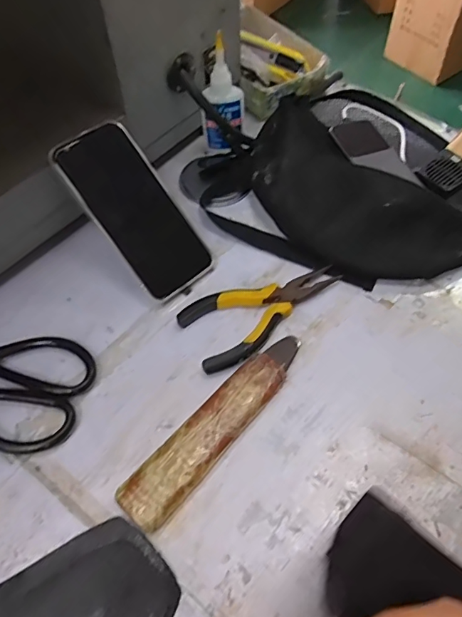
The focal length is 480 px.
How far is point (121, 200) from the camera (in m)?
0.442
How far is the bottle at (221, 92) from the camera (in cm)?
51.6
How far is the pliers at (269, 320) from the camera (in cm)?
44.3
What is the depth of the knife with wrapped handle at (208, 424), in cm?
38.3
